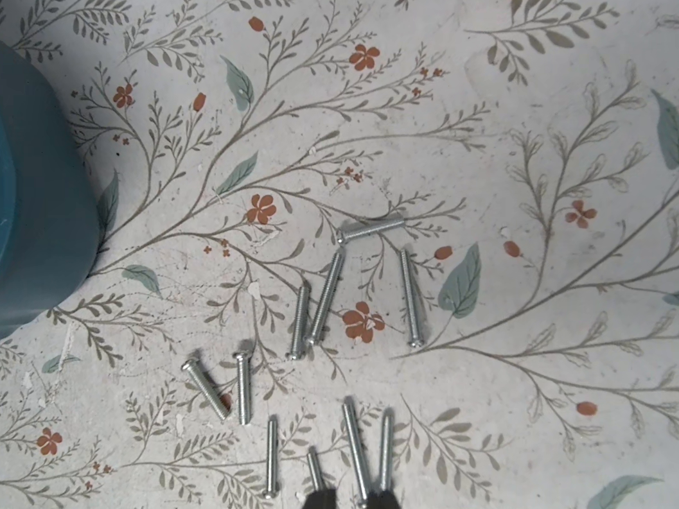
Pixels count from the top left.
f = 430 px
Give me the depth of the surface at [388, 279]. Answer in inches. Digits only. 8.3
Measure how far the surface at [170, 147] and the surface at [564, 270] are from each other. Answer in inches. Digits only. 8.4
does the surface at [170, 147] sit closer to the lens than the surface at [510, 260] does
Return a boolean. false
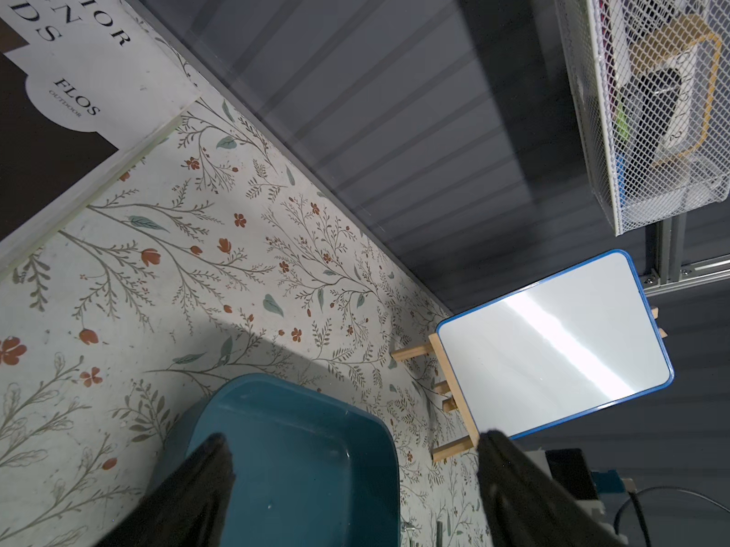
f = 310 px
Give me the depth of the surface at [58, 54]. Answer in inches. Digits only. 8.0
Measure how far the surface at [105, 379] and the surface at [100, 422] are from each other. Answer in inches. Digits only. 1.0
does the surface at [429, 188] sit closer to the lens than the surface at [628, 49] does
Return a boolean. false
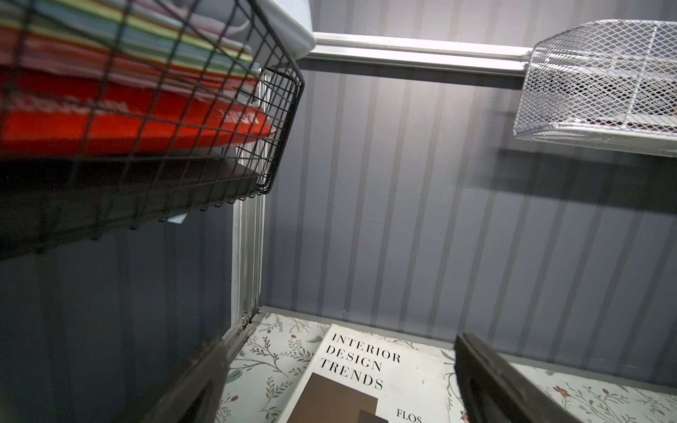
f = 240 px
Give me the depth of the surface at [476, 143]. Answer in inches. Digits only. 15.6
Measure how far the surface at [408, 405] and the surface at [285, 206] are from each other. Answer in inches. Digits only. 13.2
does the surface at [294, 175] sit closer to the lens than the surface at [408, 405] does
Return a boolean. false
